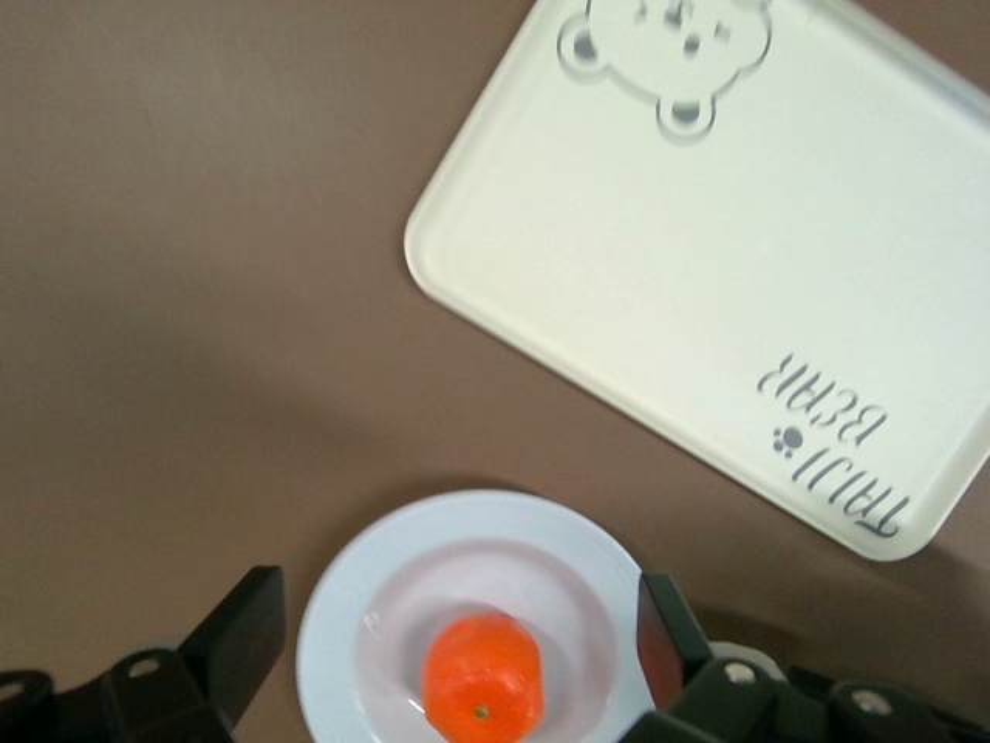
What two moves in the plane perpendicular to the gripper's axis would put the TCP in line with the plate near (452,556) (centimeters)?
Left 1.9 centimeters; down 6.4 centimeters.
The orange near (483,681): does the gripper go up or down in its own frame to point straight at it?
Down.
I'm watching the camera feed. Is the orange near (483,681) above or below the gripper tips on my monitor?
Below.
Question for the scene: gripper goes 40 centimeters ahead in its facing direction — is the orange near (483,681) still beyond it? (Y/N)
N.
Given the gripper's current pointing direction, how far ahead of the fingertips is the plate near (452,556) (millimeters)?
About 197 millimeters.
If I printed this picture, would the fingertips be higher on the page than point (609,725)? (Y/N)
Y.
